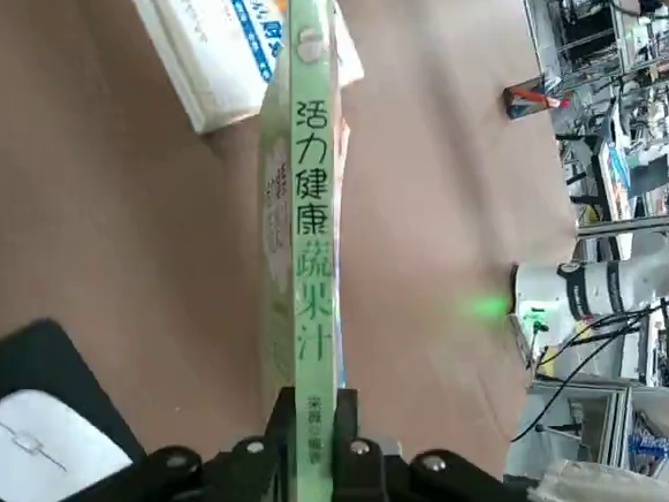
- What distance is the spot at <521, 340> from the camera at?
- I'd say 38.8 in.
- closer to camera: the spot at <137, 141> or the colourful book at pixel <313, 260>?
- The colourful book at pixel <313, 260> is closest.
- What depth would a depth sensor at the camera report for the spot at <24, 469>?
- Its depth is about 10.5 in.
